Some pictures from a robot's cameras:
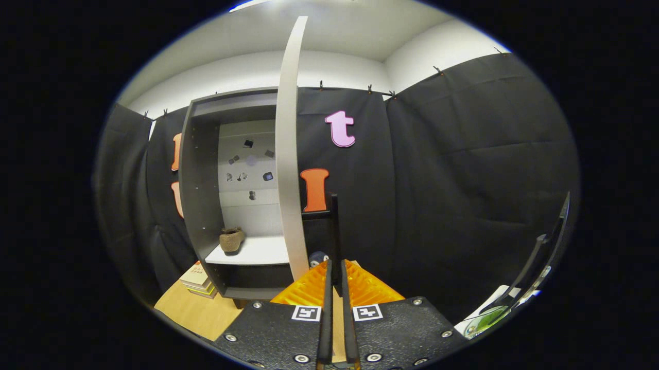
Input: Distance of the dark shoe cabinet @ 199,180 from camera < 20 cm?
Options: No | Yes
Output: No
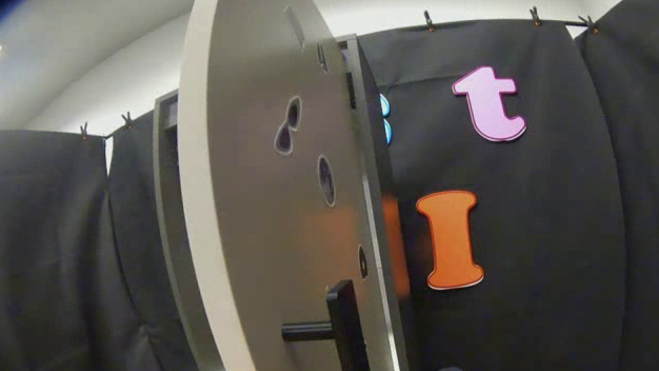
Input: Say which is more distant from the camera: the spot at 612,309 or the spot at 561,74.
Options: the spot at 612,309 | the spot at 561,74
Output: the spot at 561,74
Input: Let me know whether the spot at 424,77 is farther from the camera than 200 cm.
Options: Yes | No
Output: No
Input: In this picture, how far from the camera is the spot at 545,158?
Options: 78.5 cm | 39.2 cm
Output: 78.5 cm
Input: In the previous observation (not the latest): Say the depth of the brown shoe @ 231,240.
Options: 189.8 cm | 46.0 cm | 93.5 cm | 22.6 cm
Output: 46.0 cm
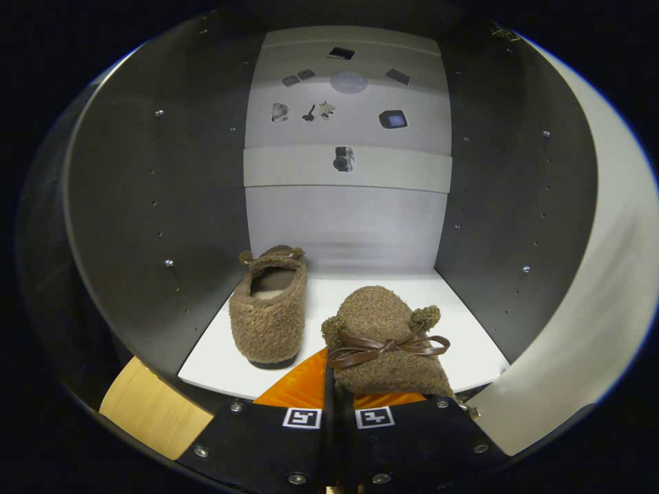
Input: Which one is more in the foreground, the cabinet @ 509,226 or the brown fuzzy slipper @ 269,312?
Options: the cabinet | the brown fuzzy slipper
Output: the brown fuzzy slipper
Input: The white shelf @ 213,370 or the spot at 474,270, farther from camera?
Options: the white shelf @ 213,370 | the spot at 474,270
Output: the spot at 474,270
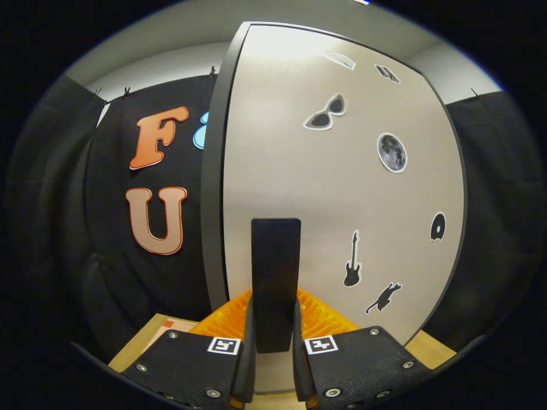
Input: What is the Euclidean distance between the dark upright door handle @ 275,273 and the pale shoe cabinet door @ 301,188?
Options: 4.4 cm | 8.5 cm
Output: 8.5 cm
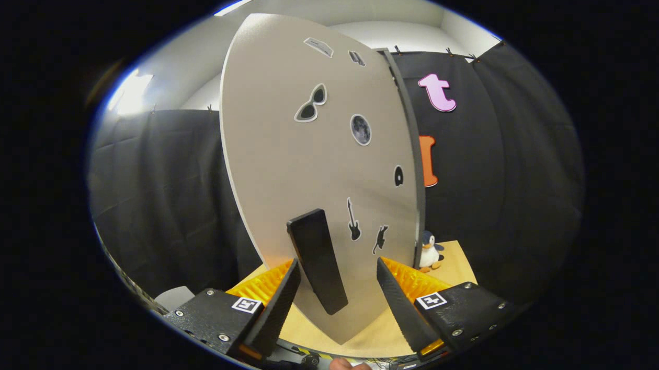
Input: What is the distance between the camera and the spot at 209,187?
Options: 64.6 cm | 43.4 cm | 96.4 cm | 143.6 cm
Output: 96.4 cm
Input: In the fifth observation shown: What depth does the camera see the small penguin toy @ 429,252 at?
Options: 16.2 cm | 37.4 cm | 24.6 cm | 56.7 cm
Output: 56.7 cm
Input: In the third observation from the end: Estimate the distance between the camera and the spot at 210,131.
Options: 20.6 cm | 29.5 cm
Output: 20.6 cm
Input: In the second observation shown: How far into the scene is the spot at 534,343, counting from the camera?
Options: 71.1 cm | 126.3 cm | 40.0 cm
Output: 71.1 cm
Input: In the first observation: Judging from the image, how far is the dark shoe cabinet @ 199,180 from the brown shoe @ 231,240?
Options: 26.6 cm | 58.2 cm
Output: 26.6 cm
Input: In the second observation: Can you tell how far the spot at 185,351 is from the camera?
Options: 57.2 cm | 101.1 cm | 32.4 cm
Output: 101.1 cm
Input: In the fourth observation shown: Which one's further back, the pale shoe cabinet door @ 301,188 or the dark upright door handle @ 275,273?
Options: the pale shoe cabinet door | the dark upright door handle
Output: the pale shoe cabinet door
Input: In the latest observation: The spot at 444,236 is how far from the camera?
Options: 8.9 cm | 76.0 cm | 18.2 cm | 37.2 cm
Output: 76.0 cm
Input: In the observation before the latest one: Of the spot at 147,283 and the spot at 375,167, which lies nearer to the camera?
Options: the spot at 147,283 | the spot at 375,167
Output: the spot at 375,167
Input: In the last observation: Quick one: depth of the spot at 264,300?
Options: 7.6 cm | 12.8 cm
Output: 7.6 cm
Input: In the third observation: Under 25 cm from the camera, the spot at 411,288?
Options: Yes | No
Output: No
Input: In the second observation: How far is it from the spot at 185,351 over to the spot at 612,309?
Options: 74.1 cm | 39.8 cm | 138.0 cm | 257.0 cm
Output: 138.0 cm
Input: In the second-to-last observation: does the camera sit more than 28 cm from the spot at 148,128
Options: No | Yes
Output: Yes
